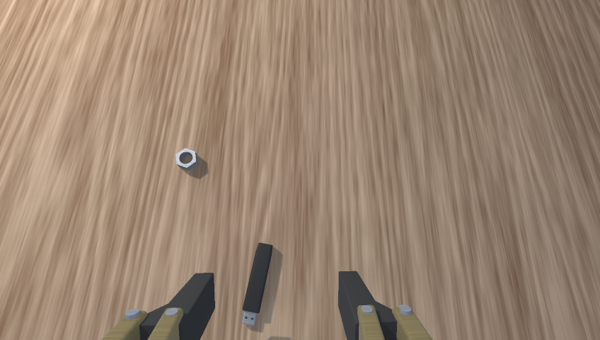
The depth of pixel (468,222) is 20 cm.
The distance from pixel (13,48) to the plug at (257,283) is 25 cm.
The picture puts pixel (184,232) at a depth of 18 cm.
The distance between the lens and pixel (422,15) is 27 cm.
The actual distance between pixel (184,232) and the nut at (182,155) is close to 5 cm.
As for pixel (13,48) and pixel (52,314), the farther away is pixel (13,48).
